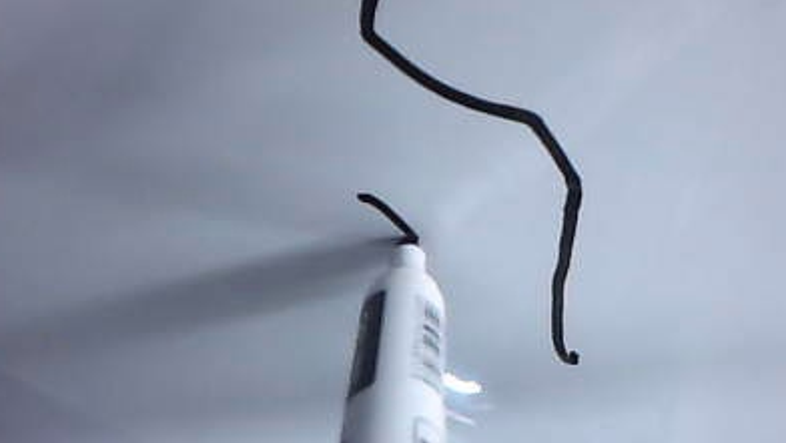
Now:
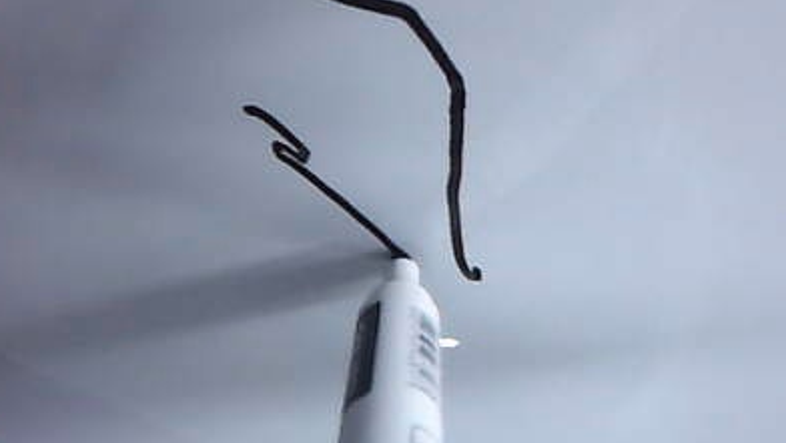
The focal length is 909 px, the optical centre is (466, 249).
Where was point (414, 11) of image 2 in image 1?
[539, 118]
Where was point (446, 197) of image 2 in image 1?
[551, 289]
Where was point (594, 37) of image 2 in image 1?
[716, 150]
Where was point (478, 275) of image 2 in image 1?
[575, 359]
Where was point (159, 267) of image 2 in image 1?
[255, 336]
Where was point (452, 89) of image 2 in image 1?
[569, 189]
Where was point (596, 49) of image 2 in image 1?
[717, 161]
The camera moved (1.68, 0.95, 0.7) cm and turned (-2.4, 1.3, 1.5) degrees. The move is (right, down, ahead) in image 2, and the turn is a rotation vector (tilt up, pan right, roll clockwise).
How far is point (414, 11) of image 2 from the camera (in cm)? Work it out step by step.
Same point in image 1: (539, 118)
Lens distortion: small
With the camera's turn undone = (539, 118) rotated by (2.4, -1.3, -1.5) degrees = (515, 77)
Parallax in x = 515 − 414 = 101 px
Pixels from centre = 515 − 466 = 49 px
Depth = (focal length × move right − pixels from centre × move ahead) / parallax = (909 × 1.68 − 49 × 0.7) / 101 = (1527.12 − 34.3) / 101 = 1492.82 / 101 = 14.8 cm
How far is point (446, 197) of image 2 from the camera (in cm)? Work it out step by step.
Same point in image 1: (551, 289)
Lens distortion: small
With the camera's turn undone = (551, 289) rotated by (2.4, -1.3, -1.5) degrees = (531, 249)
Parallax in x = 531 − 446 = 85 px
Pixels from centre = 531 − 466 = 65 px
Depth = (focal length × move right − pixels from centre × move ahead) / parallax = (909 × 1.68 − 65 × 0.7) / 85 = (1527.12 − 45.5) / 85 = 1481.62 / 85 = 17.4 cm
